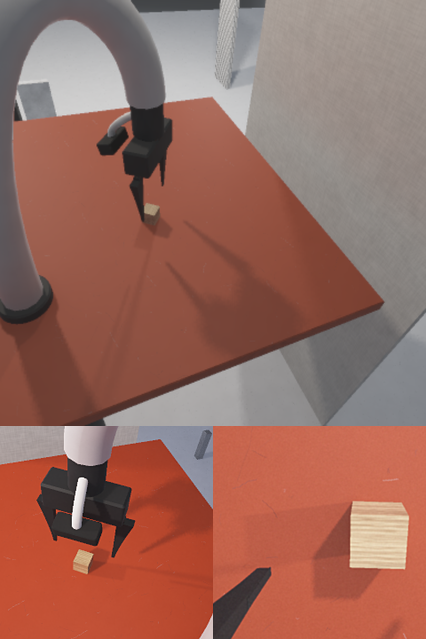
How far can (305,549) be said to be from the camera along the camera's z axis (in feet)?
0.64

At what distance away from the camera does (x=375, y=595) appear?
0.20m

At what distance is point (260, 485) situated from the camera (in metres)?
0.19

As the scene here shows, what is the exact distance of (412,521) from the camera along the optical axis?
0.18 meters

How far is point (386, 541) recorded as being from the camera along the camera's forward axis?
15.4 cm

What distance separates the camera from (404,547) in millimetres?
154

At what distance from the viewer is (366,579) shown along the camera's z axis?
7.76 inches

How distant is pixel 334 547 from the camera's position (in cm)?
19.3
